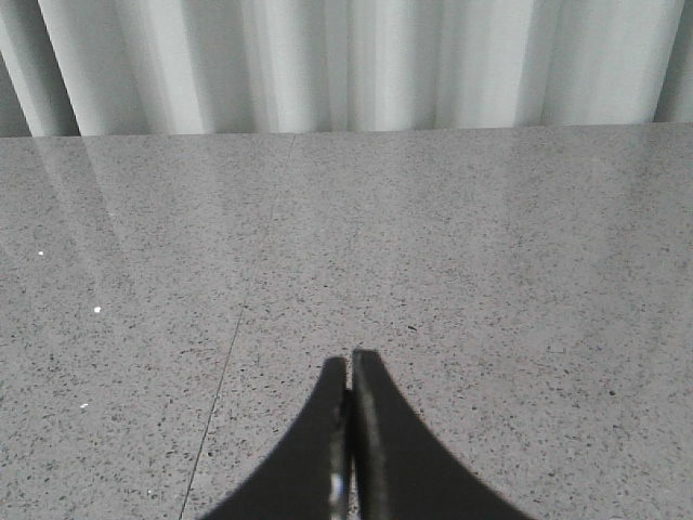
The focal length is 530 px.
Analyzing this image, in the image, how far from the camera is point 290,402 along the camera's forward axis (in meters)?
0.324

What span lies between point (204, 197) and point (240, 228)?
0.257ft

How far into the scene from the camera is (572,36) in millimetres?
625

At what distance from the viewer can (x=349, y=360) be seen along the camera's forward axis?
0.348 m

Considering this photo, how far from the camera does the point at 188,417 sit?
12.49 inches

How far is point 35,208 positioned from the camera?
21.22 inches

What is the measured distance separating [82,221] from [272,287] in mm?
223

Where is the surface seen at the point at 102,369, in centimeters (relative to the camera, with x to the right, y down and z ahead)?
(-15.7, 8.0, 35.1)

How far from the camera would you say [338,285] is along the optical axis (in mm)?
416

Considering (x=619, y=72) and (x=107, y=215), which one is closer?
(x=107, y=215)

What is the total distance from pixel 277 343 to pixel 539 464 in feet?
0.576

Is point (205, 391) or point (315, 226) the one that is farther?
point (315, 226)

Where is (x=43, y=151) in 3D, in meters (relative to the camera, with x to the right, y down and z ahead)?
(-0.366, -0.118, 0.659)

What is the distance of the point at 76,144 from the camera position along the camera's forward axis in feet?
2.204

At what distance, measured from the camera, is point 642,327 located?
36.6 centimetres

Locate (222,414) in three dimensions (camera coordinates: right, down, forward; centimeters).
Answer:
(-7.2, 9.9, 31.8)

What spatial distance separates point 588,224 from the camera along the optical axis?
18.72 inches

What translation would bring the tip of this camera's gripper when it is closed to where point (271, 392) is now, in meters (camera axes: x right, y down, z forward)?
(-0.047, 0.058, 0.213)

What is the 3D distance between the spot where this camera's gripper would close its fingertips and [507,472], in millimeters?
203

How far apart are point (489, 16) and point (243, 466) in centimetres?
53.8

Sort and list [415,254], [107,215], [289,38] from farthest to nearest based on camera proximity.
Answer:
[289,38], [107,215], [415,254]

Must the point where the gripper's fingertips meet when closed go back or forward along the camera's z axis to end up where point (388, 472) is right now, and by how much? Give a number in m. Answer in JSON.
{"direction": "back", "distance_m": 0.046}

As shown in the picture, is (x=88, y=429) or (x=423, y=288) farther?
(x=423, y=288)

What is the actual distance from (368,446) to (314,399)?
15mm

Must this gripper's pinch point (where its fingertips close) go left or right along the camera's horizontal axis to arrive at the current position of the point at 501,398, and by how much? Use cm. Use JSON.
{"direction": "right", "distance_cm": 9.2}

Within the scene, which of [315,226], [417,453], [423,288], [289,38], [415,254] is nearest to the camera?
[417,453]

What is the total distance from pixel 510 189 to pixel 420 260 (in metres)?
0.158
